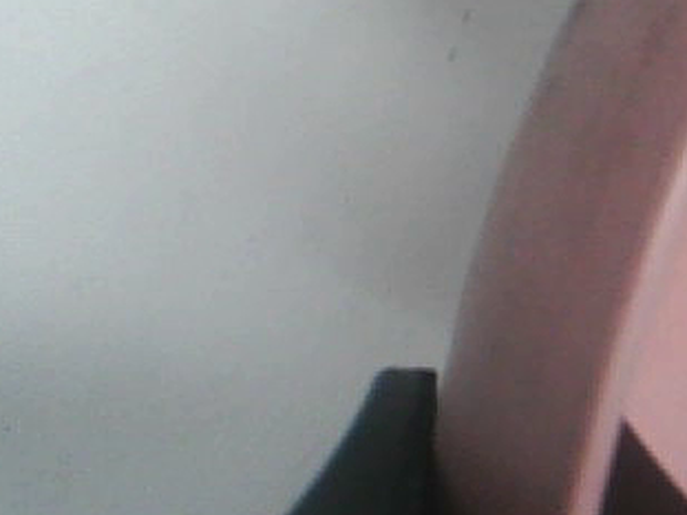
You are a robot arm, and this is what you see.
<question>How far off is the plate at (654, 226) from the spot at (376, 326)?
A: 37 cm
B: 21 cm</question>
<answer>B</answer>
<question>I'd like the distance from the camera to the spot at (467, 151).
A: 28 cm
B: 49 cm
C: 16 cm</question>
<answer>A</answer>
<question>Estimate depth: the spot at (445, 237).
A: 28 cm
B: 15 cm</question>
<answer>A</answer>
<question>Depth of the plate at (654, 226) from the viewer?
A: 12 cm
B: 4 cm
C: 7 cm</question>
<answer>C</answer>
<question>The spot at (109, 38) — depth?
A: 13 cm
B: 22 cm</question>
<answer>B</answer>
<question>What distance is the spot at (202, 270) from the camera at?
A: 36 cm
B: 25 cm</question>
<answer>B</answer>
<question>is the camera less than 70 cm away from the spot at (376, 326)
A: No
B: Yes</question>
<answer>B</answer>
